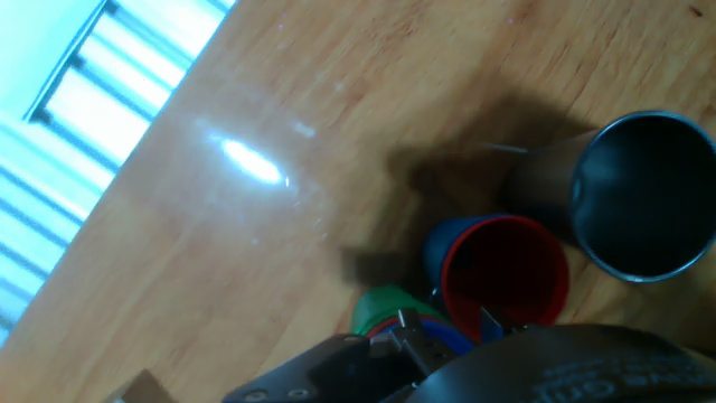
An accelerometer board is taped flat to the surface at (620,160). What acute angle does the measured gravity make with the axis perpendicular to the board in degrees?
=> ~84 degrees.
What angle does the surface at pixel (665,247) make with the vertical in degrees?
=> ~4 degrees.
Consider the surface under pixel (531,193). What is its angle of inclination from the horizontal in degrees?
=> ~84 degrees.
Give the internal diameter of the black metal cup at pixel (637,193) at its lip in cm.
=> ~8.4 cm.
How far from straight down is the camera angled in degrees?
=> ~6 degrees.
